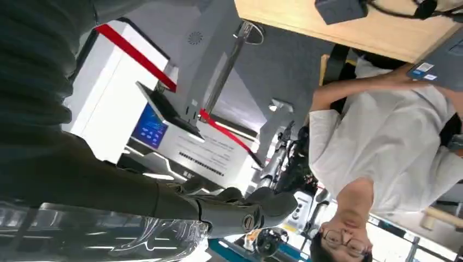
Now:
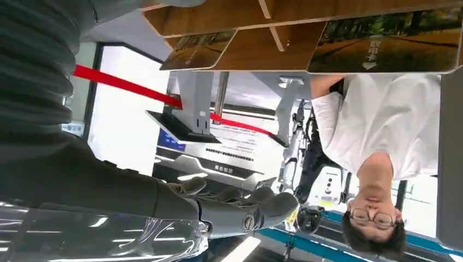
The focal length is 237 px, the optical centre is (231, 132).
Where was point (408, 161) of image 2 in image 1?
[390, 194]
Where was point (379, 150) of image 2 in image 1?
[365, 176]
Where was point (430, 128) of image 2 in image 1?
[417, 165]
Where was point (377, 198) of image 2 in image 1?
[354, 224]
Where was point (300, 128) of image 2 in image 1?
[283, 148]
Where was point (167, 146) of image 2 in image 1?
[141, 140]
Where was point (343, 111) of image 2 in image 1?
[338, 129]
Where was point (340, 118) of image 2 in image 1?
[334, 136]
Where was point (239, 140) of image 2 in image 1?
[215, 152]
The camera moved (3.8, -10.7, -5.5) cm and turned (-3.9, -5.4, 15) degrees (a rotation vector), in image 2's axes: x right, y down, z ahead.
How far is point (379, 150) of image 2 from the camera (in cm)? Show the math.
In image 1: (365, 176)
Lens distortion: small
Without the rotation = (365, 176) rotated by (3.9, 5.4, -15) degrees = (400, 121)
Disparity in y = 121 − 150 = -29 px
Pixels from centre = 121 − 132 = -11 px
Depth = (focal length × move down − pixels from centre × move ahead) ÷ disparity = (237 × (-10.7) − (-11) × (-5.5)) ÷ (-29) = (-2535.9 − 60.5) ÷ (-29) = -2596.4 ÷ (-29) = 89.5 cm
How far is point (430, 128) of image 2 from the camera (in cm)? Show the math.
In image 1: (417, 165)
Lens distortion: small
Without the rotation = (417, 165) rotated by (3.9, 5.4, -15) degrees = (456, 95)
Disparity in y = 95 − 128 = -33 px
Pixels from centre = 95 − 132 = -37 px
Depth = (focal length × move down − pixels from centre × move ahead) ÷ disparity = (237 × (-10.7) − (-37) × (-5.5)) ÷ (-33) = (-2535.9 − 203.5) ÷ (-33) = -2739.4 ÷ (-33) = 83.0 cm
